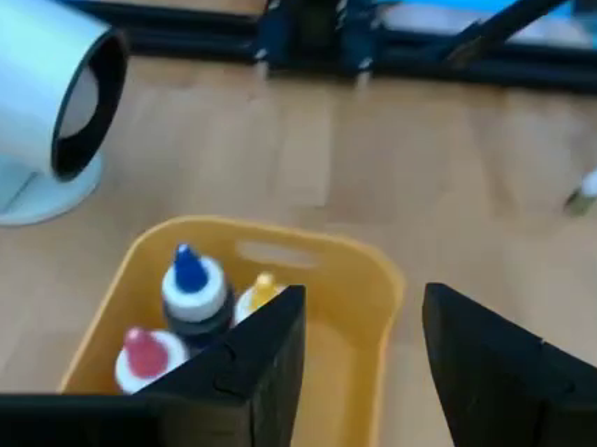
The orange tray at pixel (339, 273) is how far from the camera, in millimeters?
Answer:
The z-distance from the camera to the orange tray at pixel (339, 273) is 262 millimeters.
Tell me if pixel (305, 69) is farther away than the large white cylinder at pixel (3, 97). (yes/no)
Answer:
Yes
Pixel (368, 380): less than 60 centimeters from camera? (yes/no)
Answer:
Yes
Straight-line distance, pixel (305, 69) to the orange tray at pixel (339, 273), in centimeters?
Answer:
A straight line from pixel (305, 69) to the orange tray at pixel (339, 273) would be 29 centimeters long.
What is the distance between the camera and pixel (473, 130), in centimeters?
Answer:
Seen from the camera, pixel (473, 130) lies at a depth of 44 centimeters.
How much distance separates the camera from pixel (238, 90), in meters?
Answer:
The distance between the lens and pixel (238, 90) is 0.47 meters.
